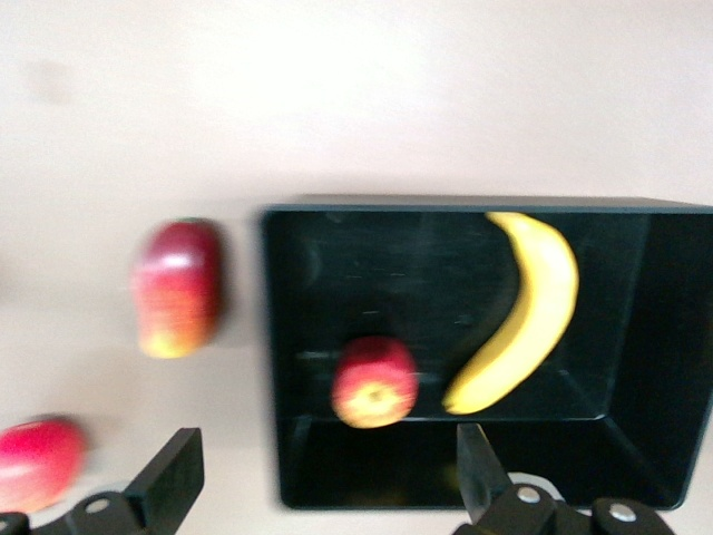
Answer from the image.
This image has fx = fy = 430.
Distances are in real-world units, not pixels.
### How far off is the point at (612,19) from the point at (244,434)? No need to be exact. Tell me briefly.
Straight line: 47cm.

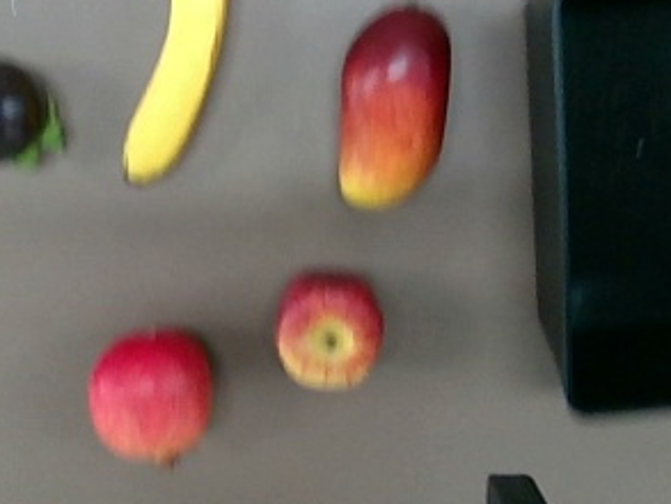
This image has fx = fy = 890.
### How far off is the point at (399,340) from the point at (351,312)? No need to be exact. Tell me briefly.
Straight line: 8cm.

